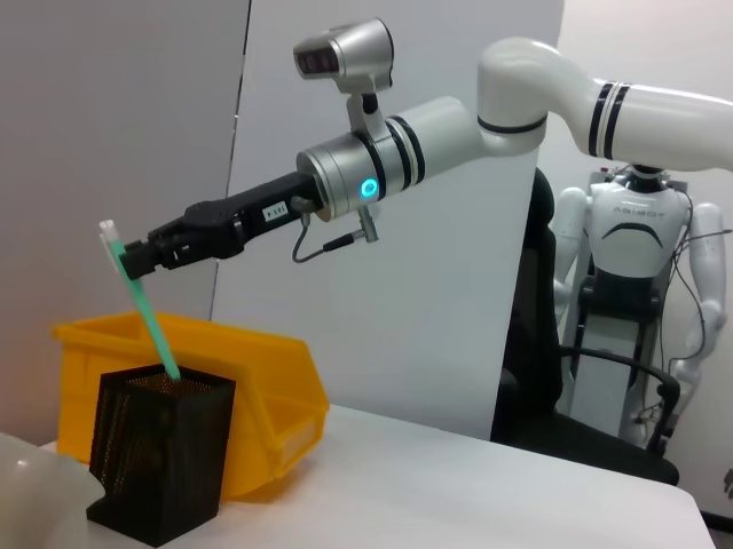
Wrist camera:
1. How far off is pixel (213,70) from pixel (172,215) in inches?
7.5 inches
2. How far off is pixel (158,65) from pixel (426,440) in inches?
20.4 inches
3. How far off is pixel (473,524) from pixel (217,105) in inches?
23.2 inches
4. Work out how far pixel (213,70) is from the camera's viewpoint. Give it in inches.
34.3 inches
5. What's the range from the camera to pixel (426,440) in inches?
31.9 inches
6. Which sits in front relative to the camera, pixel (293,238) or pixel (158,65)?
Pixel (158,65)
